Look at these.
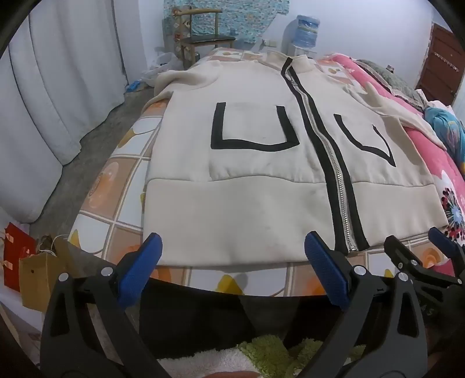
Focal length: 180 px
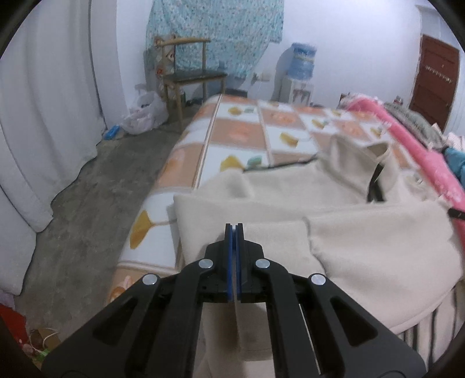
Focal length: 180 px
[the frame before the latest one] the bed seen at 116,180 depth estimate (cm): 20.4
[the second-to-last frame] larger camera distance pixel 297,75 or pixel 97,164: pixel 97,164
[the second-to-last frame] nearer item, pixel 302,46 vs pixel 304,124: pixel 304,124
